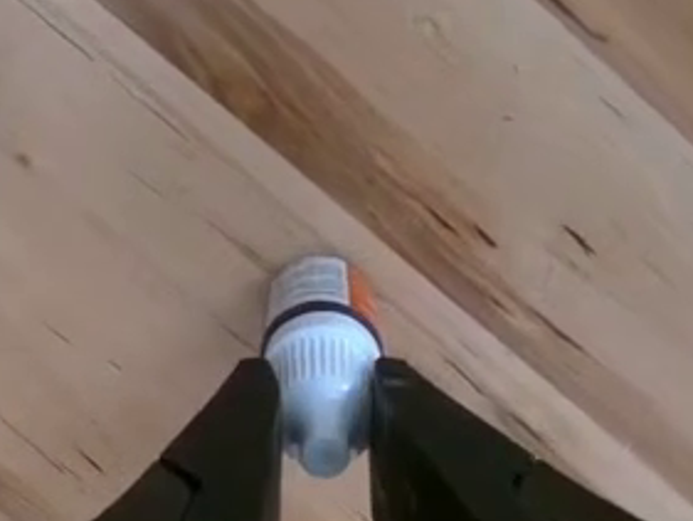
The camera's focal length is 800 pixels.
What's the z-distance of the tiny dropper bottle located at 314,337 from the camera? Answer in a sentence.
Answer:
I'd estimate 11 cm.
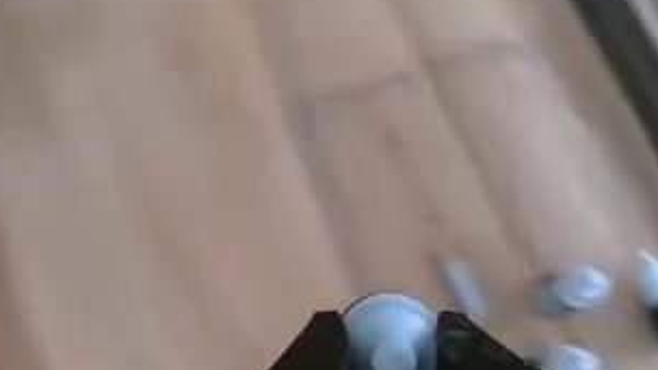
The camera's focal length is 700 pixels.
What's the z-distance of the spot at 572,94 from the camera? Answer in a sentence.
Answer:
I'd estimate 37 cm.
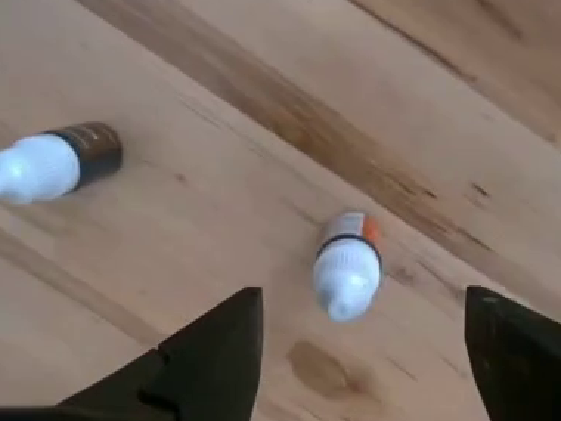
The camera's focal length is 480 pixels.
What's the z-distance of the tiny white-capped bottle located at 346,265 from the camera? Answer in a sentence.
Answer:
I'd estimate 12 cm.
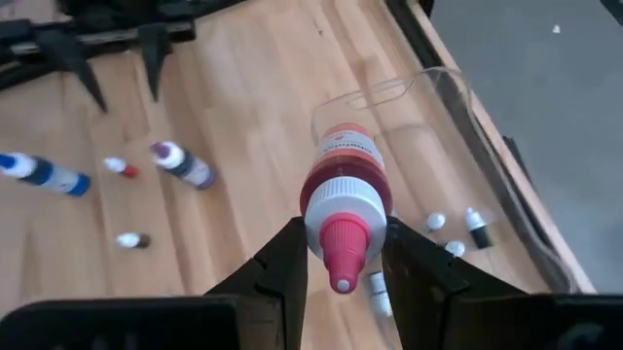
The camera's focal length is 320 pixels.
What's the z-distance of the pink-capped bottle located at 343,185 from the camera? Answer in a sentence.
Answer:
I'd estimate 10 cm.
